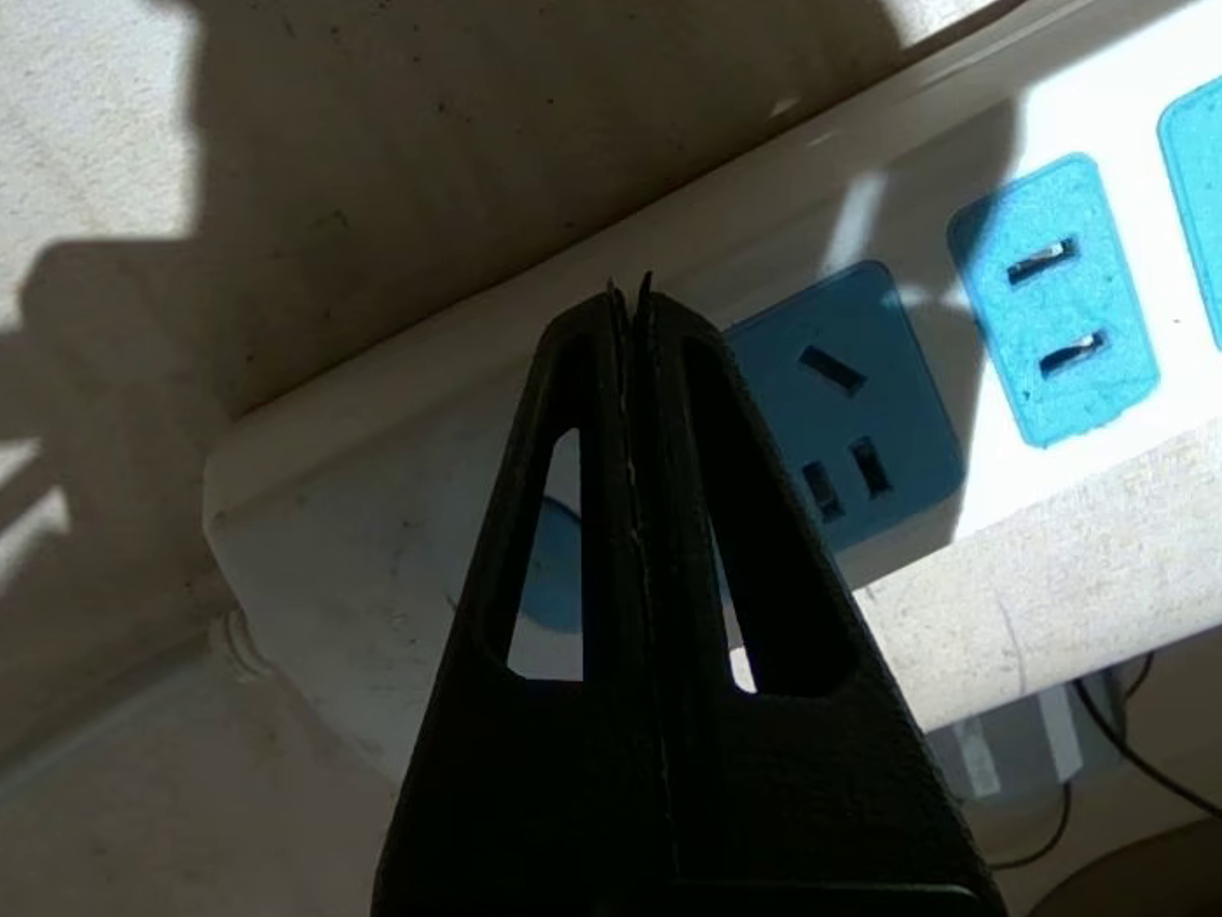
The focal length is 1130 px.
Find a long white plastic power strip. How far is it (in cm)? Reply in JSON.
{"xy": [351, 475], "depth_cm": 13.8}
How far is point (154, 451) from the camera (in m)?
0.154
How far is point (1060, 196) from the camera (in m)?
0.128
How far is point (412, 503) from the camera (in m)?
0.139
